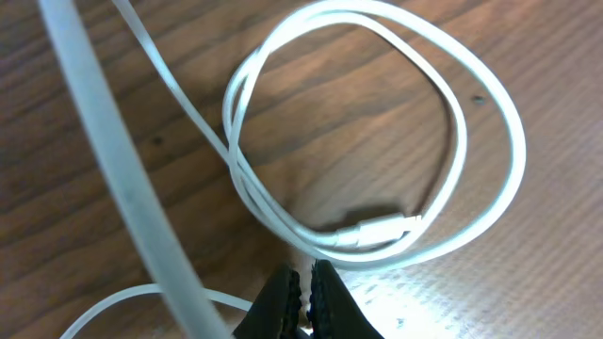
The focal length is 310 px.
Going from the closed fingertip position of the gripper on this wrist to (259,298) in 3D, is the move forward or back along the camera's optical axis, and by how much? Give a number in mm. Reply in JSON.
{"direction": "back", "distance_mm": 26}

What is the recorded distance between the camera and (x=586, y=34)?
0.442 ft

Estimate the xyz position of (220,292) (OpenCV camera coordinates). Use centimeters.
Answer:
(-3.0, 4.4, 10.8)

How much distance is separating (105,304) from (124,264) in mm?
15

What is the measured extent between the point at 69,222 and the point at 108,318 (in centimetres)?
3.5

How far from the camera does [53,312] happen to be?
0.101 m

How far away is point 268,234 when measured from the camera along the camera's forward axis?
111 mm

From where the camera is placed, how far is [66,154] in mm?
102

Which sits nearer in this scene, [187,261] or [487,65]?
[187,261]

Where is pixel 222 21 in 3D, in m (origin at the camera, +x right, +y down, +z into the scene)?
(-0.029, -0.054, 0.111)

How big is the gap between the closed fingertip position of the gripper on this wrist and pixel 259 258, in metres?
0.022

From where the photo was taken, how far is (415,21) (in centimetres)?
12.2

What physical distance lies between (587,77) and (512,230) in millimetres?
77

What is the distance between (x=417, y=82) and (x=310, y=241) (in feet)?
0.248

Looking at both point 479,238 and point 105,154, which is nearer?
point 105,154

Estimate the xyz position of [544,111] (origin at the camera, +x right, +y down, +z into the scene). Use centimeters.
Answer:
(10.4, -2.5, 13.1)

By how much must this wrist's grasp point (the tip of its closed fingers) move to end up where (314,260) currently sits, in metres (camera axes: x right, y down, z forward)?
(0.005, 0.000, 0.018)

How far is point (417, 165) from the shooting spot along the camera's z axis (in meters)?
0.121

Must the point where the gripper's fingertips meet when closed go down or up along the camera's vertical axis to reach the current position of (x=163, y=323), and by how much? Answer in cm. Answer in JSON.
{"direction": "down", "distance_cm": 2.0}

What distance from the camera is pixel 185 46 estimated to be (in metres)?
0.109

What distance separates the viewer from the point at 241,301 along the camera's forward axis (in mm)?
109

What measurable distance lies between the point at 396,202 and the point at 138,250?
0.095 meters

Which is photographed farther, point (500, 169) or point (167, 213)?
point (500, 169)

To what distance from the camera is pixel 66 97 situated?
0.102 metres

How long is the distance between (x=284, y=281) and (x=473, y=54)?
0.387ft
